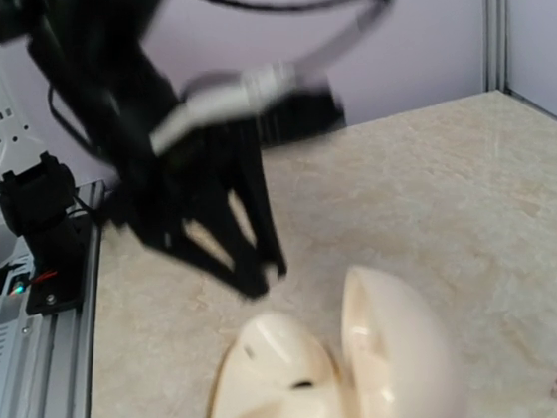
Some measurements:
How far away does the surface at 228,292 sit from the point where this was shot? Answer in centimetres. 53.2 cm from the camera.
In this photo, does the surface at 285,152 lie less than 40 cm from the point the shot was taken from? no
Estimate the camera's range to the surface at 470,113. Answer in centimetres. Roughly 80.4 cm from the viewpoint.
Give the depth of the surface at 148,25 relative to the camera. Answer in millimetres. That's 241 mm.
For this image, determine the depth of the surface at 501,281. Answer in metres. Approximately 0.475 m.
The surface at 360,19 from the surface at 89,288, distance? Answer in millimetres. roughly 587 mm
